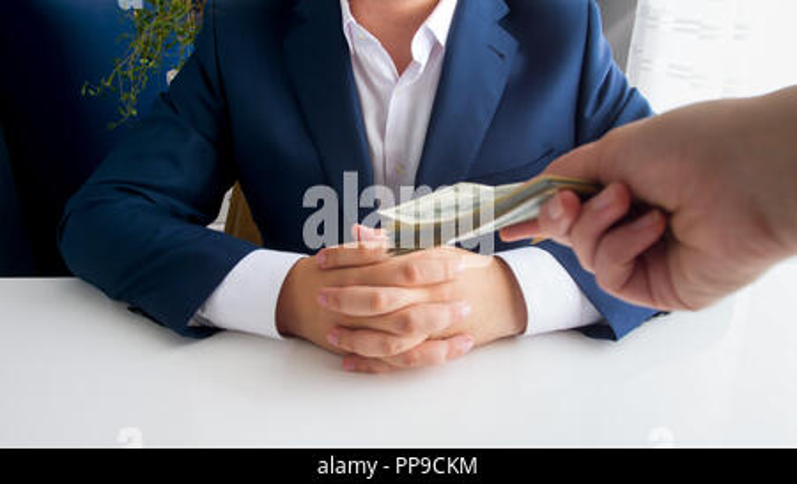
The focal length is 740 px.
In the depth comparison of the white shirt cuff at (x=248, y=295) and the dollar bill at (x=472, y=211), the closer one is the dollar bill.
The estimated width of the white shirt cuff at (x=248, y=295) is 8cm.
